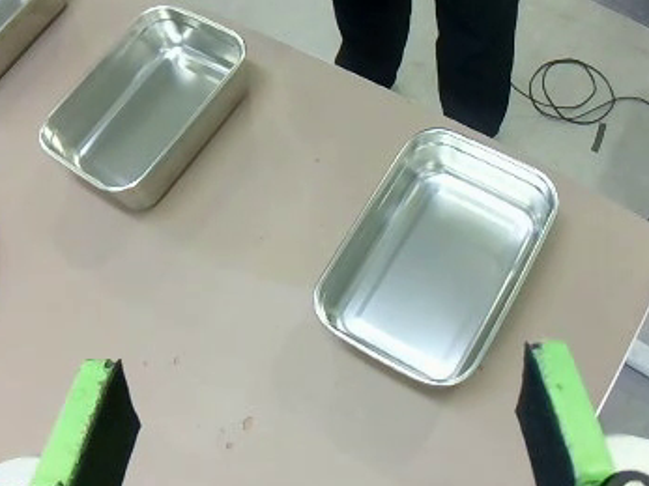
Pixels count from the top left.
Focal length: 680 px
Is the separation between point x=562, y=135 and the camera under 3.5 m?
yes
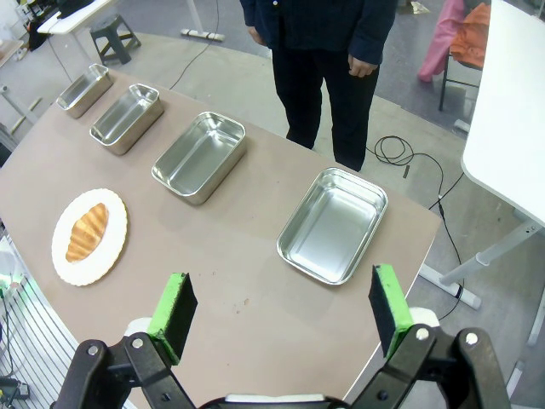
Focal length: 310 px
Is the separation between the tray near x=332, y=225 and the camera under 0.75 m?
yes
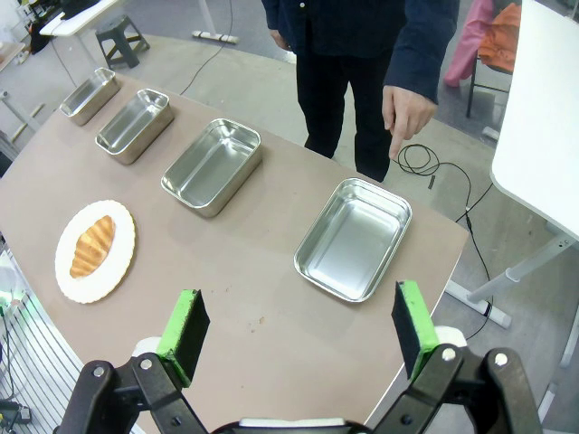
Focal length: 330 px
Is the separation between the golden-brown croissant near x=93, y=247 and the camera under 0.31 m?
no
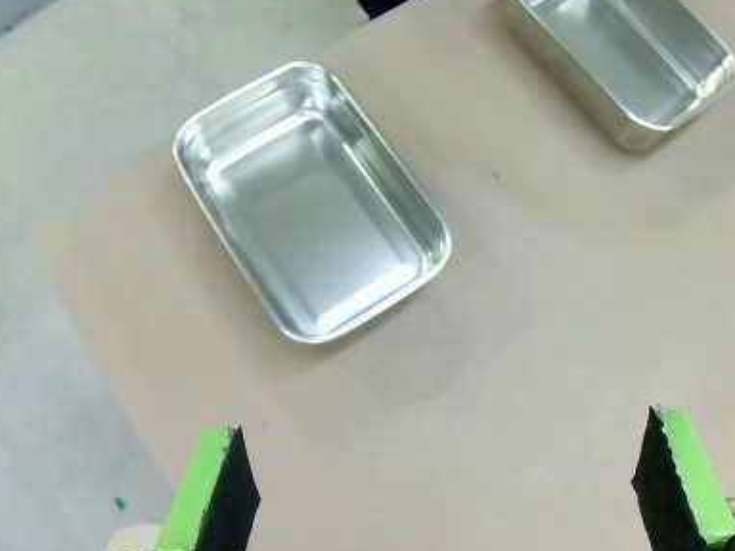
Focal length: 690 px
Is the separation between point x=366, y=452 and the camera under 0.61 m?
yes
